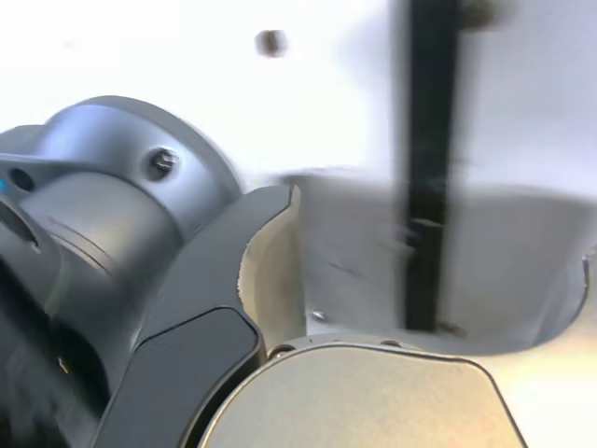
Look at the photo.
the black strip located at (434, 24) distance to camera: 10.6 cm
